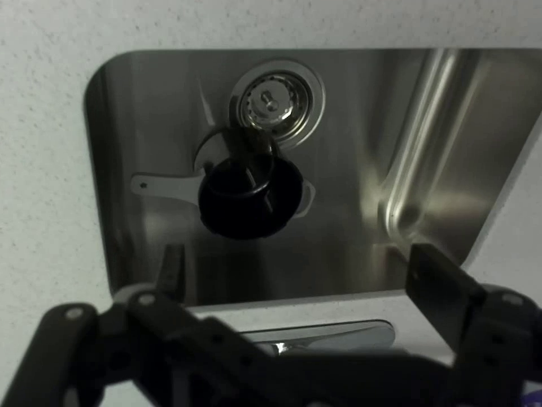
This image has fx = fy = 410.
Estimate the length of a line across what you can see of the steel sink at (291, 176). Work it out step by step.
True size: about 38.6 cm
Opposite edges: (95, 178), (508, 175)
Size in the image = sqrt((508 - 95)^2 + (178 - 175)^2) = 413 px
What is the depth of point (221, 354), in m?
0.09
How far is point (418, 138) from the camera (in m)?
0.50
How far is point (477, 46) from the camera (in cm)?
30.8
